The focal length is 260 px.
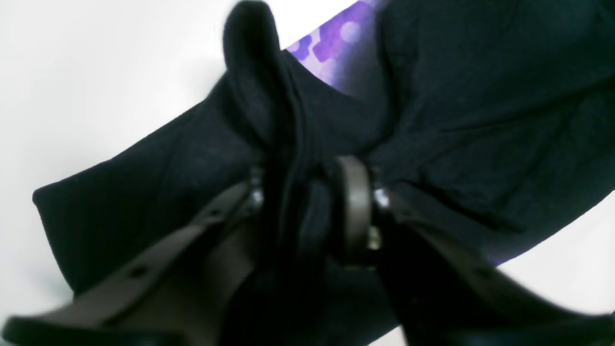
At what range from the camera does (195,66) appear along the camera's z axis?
0.529ft

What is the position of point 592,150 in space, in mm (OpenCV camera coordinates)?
(149, -13, 136)

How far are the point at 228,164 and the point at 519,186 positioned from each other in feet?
0.499

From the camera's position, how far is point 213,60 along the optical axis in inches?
6.32

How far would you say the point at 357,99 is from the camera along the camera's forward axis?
143mm

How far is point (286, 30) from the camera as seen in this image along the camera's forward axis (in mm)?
159

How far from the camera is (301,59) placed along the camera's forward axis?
6.27 inches

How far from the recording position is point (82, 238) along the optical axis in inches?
5.86

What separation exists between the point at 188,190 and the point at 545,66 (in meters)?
0.201

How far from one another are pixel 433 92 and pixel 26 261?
0.276 m

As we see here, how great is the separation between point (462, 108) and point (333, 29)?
0.287 ft

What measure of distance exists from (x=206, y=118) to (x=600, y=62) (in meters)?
0.210

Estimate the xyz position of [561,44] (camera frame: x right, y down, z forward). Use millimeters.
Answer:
(132, -70, 136)

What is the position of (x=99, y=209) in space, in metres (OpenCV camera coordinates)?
(-0.122, 0.019, 0.148)

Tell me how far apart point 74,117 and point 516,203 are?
0.881 ft

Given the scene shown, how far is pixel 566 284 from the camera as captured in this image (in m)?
0.149

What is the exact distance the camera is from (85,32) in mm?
168

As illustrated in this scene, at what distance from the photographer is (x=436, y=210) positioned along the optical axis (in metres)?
0.140
